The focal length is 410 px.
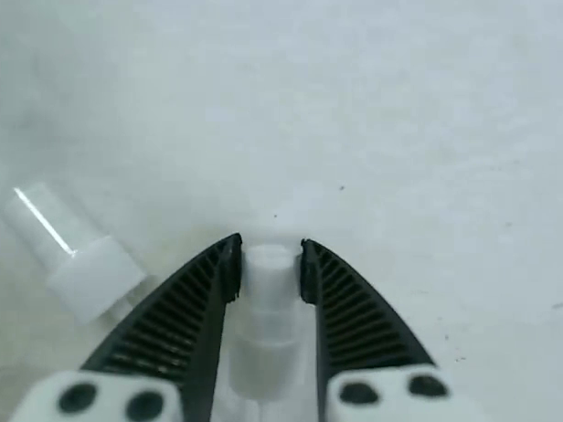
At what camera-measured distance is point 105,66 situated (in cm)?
14.0

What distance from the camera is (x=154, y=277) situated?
0.513ft

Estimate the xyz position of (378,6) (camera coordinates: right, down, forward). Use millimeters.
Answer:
(31, -65, 131)

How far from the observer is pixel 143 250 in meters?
0.15

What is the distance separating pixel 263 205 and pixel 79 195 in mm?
67

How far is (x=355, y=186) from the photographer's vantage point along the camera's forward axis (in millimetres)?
144

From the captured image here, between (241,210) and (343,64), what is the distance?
6.1 centimetres

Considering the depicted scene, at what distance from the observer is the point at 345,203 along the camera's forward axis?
0.14 m

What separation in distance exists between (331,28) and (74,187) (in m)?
0.10

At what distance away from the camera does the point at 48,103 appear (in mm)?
144

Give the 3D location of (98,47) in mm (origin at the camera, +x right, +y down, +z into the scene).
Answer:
(-61, -55, 139)

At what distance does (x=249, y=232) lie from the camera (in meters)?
0.15

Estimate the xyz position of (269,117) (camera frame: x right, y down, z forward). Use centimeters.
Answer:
(-0.4, -3.2, 14.1)

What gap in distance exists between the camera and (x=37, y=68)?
0.14 meters

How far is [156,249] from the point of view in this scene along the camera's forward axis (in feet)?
0.51

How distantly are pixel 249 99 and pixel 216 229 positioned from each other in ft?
0.16

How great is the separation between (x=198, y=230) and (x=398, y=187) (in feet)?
0.24

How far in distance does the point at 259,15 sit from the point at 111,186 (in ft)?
0.26
